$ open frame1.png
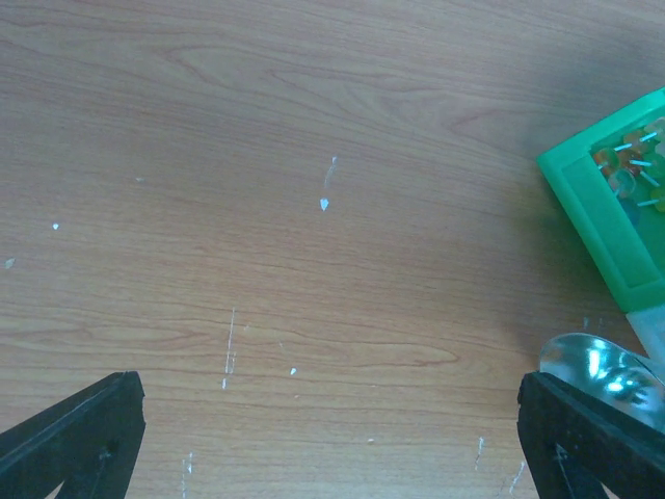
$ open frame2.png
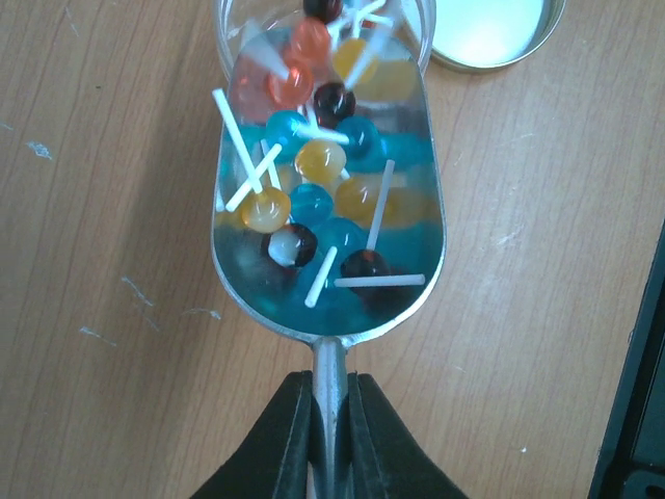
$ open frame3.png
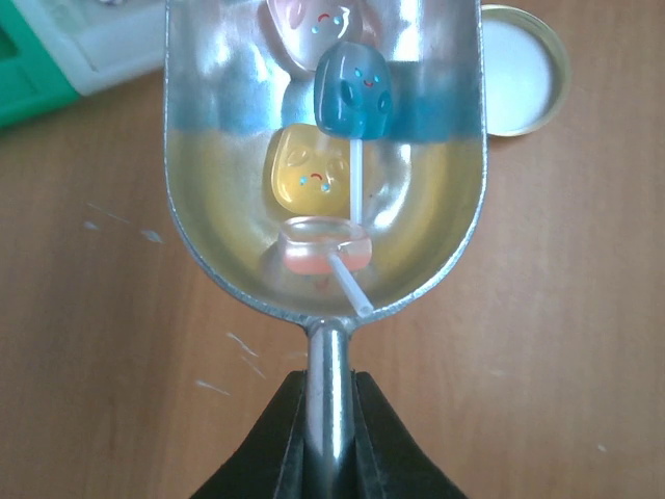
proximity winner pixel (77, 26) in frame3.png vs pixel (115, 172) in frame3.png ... pixel (77, 26) in frame3.png
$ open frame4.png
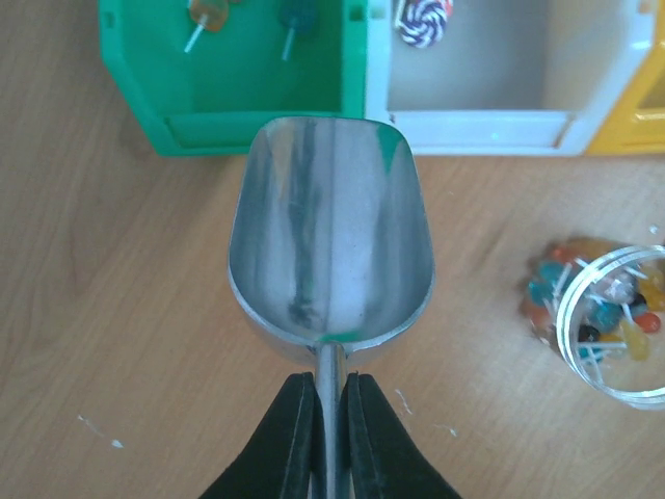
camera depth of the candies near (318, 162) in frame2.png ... 11.6 centimetres
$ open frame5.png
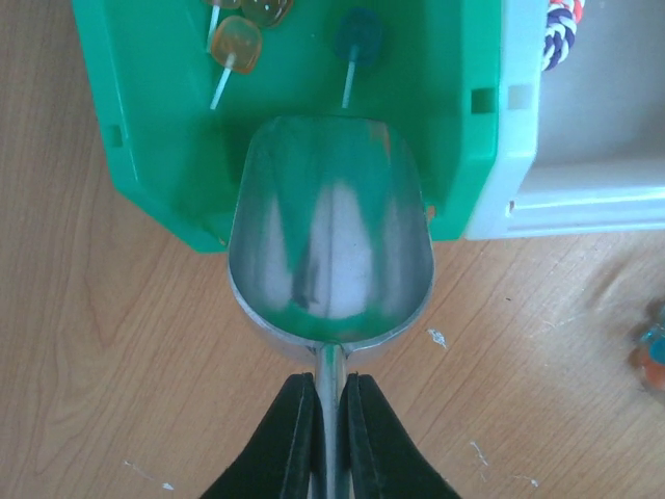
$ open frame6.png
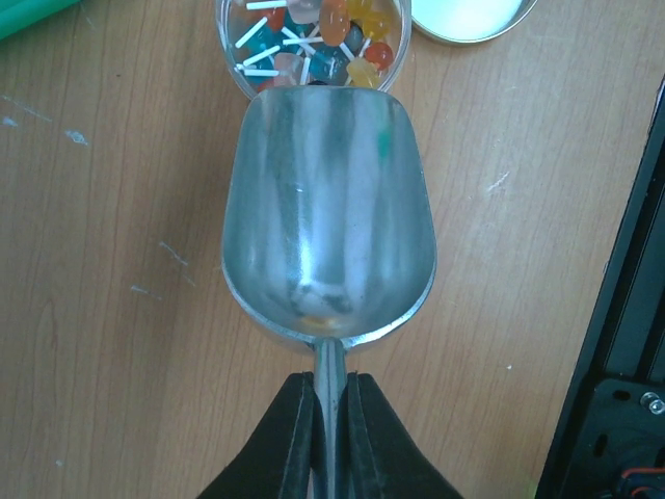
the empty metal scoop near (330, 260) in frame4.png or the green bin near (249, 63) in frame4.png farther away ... the green bin
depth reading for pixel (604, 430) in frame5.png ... 23.3 centimetres
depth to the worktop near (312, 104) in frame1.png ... 28.1 centimetres
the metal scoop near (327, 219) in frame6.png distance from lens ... 11.0 centimetres
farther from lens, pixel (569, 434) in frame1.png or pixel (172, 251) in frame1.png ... pixel (172, 251) in frame1.png
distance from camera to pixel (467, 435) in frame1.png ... 25.5 centimetres
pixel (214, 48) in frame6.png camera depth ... 22.5 centimetres
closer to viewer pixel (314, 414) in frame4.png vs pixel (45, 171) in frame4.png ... pixel (314, 414) in frame4.png
